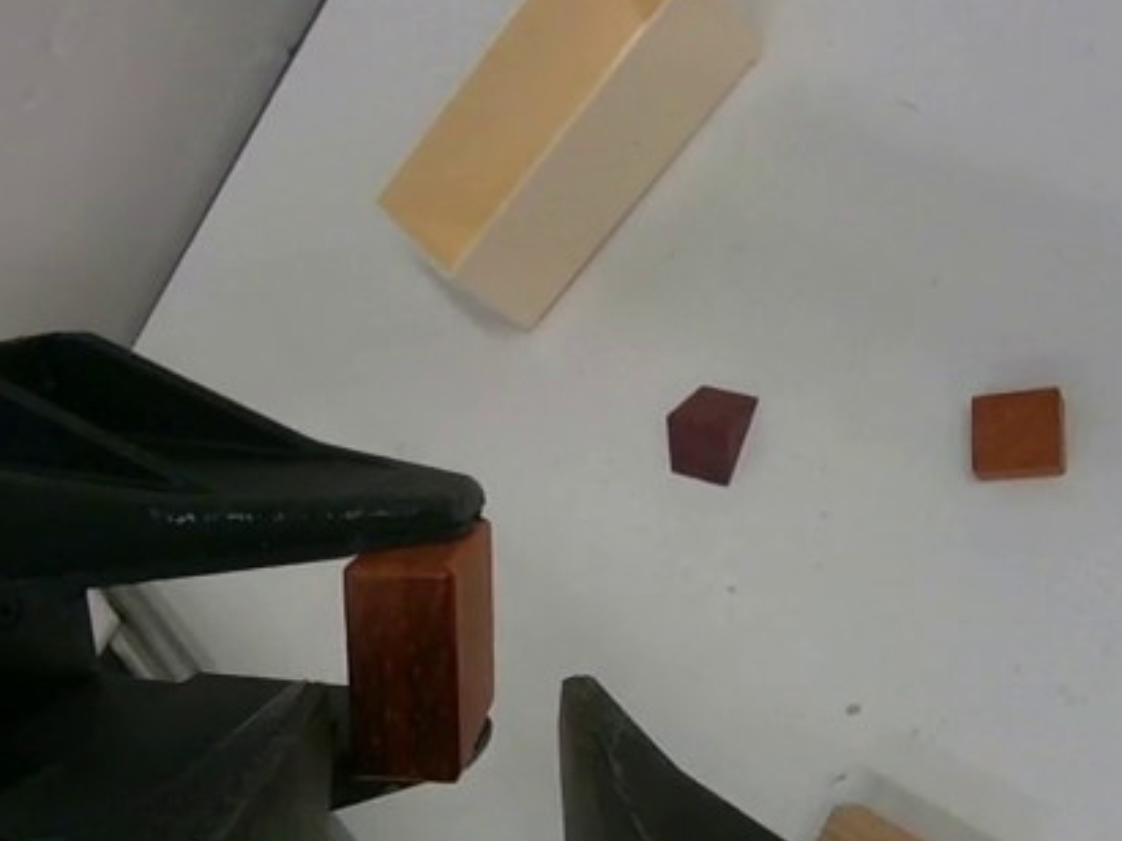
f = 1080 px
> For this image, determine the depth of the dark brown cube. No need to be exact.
453 millimeters
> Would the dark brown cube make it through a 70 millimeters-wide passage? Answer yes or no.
Yes
